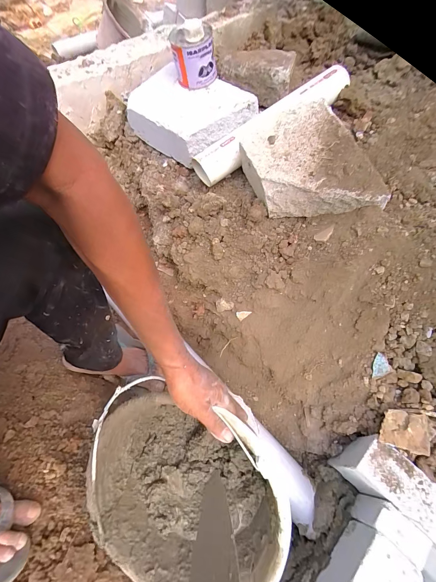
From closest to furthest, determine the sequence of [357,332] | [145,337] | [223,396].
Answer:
1. [145,337]
2. [223,396]
3. [357,332]

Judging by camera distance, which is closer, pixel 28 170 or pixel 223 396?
pixel 28 170

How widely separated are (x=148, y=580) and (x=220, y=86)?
93.1cm

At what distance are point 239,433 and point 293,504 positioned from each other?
322 mm

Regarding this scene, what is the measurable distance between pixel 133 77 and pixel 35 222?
2.410 feet

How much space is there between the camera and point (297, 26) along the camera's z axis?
915 mm

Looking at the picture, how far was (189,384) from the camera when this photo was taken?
0.34m

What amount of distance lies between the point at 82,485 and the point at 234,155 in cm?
69.3

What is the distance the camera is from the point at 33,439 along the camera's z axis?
0.49m

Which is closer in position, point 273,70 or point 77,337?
point 77,337

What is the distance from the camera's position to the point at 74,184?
8.09 inches

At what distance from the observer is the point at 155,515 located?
44.5 centimetres

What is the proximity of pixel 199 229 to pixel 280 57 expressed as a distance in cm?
48.5

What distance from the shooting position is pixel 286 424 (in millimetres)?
638

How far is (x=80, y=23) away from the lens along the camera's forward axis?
1541 mm

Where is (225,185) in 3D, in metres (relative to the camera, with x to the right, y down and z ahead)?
(0.017, -0.255, 0.653)

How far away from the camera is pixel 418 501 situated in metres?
0.42

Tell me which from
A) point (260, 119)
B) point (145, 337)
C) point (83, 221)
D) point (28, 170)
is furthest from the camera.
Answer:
point (260, 119)

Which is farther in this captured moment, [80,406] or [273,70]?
[273,70]

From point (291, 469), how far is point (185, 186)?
0.71m

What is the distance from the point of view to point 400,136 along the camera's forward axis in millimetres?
590

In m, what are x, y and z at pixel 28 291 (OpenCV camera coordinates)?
(-0.212, 0.001, 0.300)

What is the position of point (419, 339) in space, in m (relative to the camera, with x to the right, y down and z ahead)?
(0.375, 0.090, 0.502)
